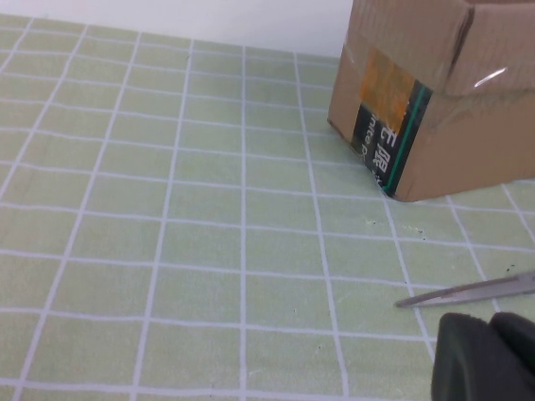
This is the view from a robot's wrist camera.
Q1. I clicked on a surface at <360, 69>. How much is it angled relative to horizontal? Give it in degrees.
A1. 87°.

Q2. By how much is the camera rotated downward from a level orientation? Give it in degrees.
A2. 37°.

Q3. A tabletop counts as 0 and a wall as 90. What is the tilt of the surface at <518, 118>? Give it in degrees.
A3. 87°.

